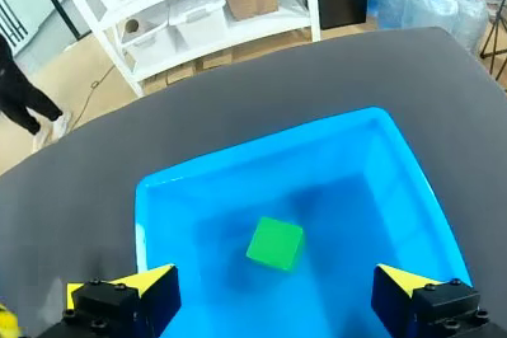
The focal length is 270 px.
| the green cube at (275, 247) breadth | 0.03 meters. |
